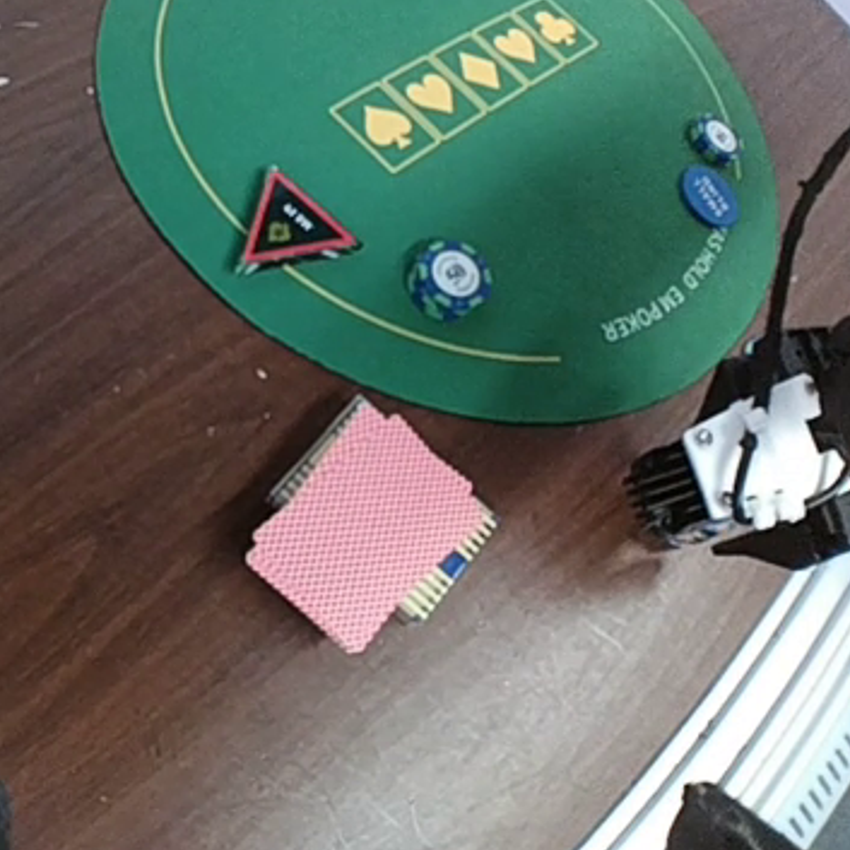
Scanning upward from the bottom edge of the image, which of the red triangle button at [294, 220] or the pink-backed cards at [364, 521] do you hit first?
the pink-backed cards
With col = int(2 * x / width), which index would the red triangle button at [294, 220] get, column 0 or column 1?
column 0
